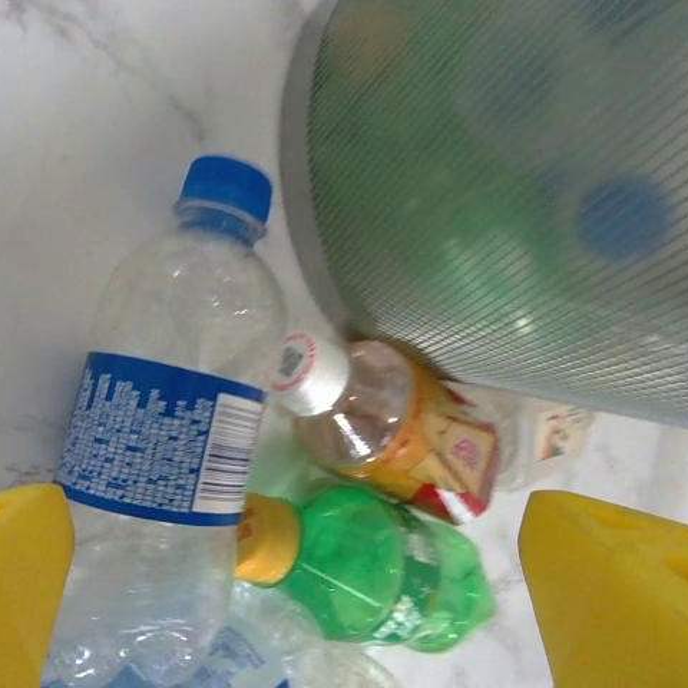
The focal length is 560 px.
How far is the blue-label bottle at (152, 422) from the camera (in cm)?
15.9
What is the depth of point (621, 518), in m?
0.079
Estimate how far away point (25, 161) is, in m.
0.172
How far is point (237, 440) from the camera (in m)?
0.162
